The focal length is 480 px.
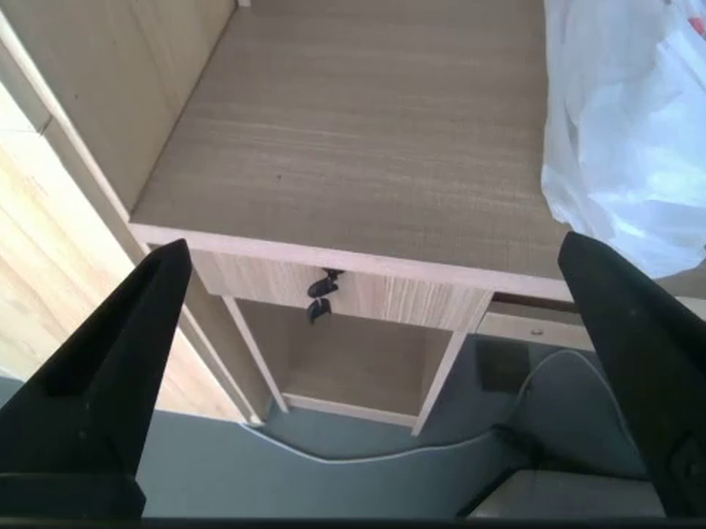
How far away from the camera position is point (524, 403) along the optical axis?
1050 millimetres

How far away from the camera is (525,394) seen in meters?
1.06

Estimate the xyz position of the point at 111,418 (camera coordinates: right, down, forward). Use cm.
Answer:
(-4.4, 2.8, 8.3)

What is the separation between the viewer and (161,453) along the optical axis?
998 mm

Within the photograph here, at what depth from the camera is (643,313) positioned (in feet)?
0.32

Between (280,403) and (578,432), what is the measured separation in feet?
2.07

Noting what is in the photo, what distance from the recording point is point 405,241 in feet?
1.31

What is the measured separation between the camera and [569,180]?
0.37m

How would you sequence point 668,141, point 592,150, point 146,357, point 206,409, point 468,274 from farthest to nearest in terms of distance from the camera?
point 206,409 > point 468,274 > point 592,150 > point 668,141 > point 146,357

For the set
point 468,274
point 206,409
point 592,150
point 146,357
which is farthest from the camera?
point 206,409

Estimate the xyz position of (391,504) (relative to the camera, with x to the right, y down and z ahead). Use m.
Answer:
(0.077, 0.483, 0.950)

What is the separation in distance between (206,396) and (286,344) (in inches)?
6.97

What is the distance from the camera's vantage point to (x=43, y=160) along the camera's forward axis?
12.94 inches

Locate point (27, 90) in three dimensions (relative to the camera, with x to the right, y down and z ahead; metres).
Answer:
(-0.206, -0.110, 0.290)

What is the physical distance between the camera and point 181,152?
45.1 cm

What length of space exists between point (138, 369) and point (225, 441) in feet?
3.32

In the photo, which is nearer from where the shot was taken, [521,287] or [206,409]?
[521,287]

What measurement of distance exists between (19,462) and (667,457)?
0.11 meters

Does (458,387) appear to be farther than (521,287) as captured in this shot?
Yes

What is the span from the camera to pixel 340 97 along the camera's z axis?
493mm

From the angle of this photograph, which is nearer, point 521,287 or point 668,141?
point 668,141

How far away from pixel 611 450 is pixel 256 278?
0.90 metres

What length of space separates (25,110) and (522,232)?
1.231 feet
